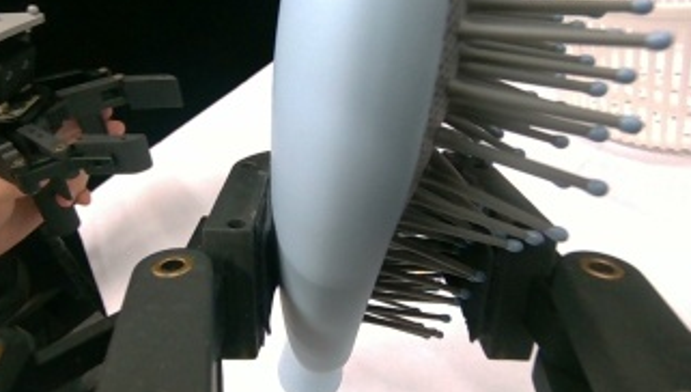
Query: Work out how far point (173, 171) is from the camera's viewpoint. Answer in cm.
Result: Estimated at 46.3 centimetres.
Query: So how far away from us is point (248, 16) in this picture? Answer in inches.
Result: I'd say 45.9 inches.
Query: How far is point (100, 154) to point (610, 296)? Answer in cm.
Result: 26.9 centimetres
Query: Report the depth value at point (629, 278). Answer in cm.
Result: Its depth is about 7.1 centimetres.
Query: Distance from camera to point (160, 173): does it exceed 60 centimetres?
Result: no
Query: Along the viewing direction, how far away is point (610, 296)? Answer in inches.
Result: Looks like 2.6 inches.
